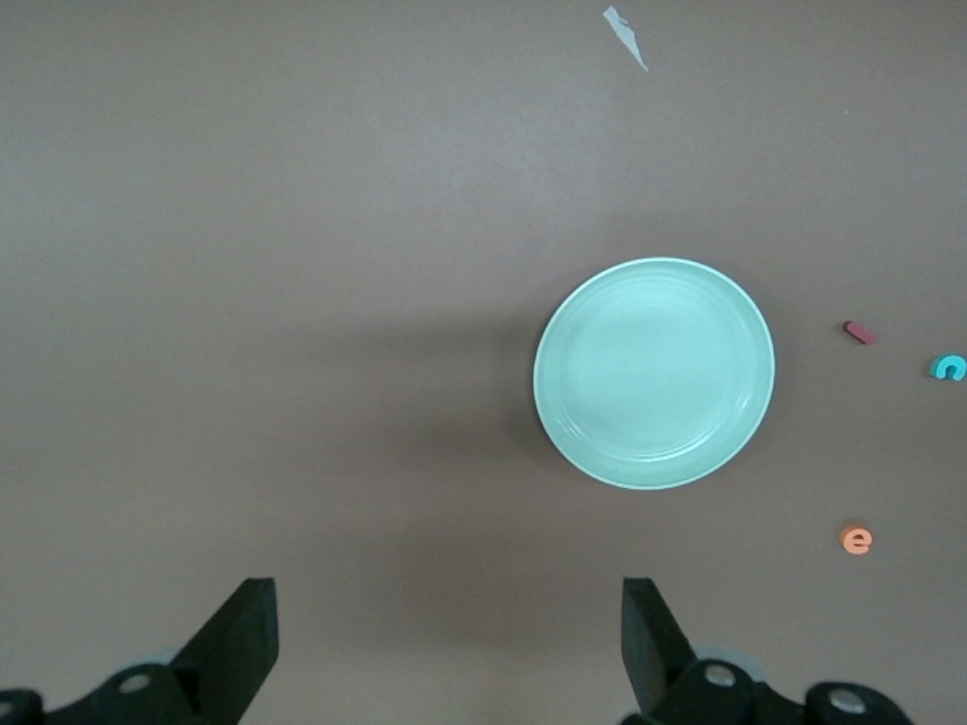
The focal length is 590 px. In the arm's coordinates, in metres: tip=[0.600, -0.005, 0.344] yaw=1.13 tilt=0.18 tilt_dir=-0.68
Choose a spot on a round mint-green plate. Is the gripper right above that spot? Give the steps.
Round mint-green plate: pixel (656, 361)
Going straight down, the gripper lands at: (493, 335)
Error right in the image ~ 0.138 m
Error up in the image ~ -0.023 m
Image right, in the arm's axes = (cos(yaw), sin(yaw)) = (cos(1.13), sin(1.13)) = (0.427, 0.904)
Image up, in the arm's axes = (-sin(yaw), cos(yaw)) = (-0.904, 0.427)
Move = error right * image right + error up * image up = 0.138 * (0.427, 0.904) + (-0.023) * (-0.904, 0.427) = (0.080, 0.115) m
Goal = tip + move = (0.600, -0.005) + (0.080, 0.115) = (0.680, 0.110) m
Distance to move = sqrt(0.080**2 + 0.115**2) = 0.140 m
Lined up (within 0.02 m)? 0.140 >= 0.02, so no
